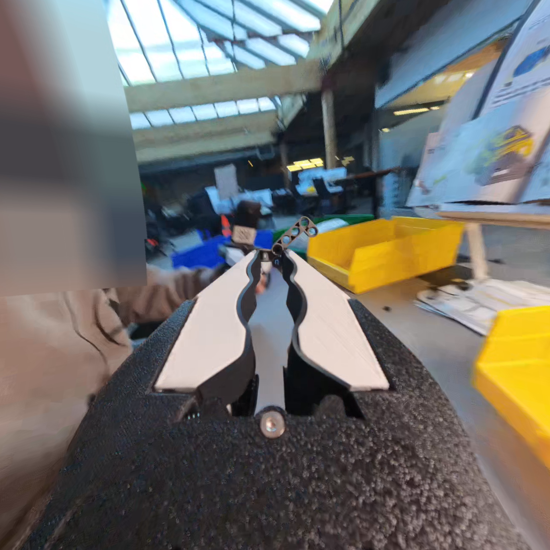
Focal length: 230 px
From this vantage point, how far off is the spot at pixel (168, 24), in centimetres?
approx. 428.6 centimetres
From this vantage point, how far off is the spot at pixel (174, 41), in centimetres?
approx. 447.1 centimetres
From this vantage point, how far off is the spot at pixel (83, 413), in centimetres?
approx. 25.0 centimetres
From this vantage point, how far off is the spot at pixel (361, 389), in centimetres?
approx. 6.3 centimetres
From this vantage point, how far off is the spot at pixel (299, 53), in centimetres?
approx. 497.8 centimetres
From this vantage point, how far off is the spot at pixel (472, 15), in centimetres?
approx. 326.1 centimetres
